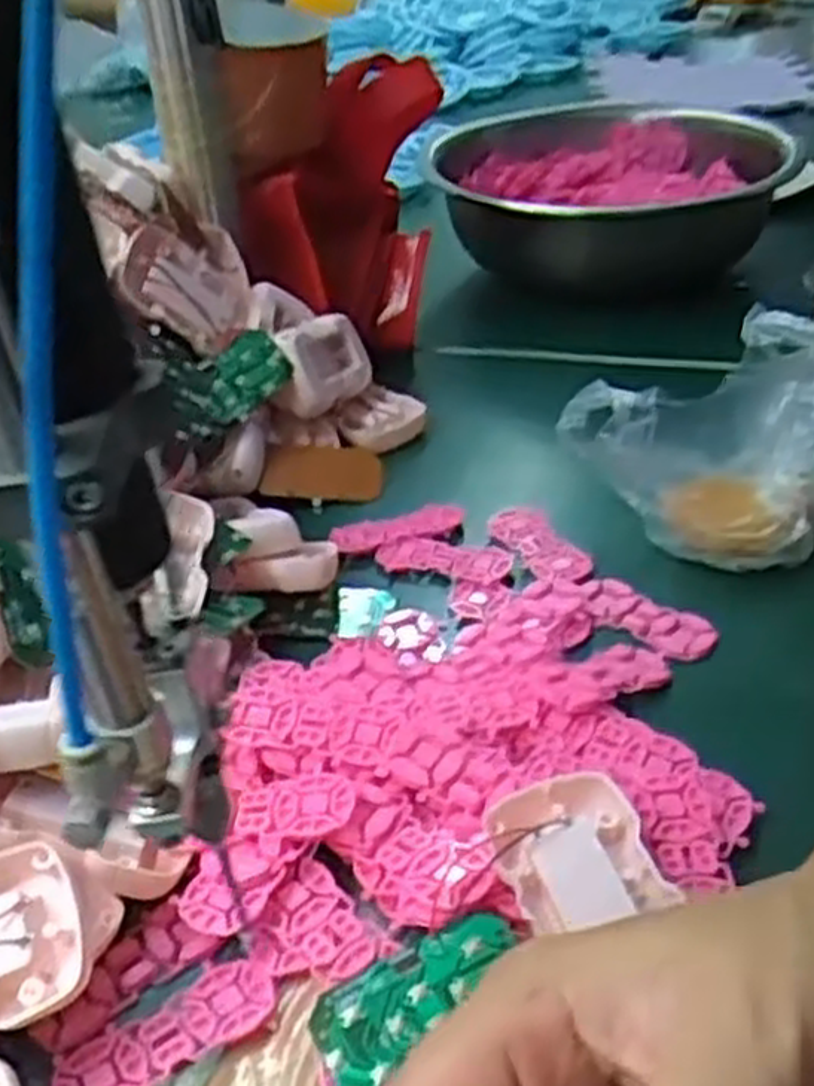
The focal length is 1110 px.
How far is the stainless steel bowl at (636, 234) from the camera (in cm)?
92.2
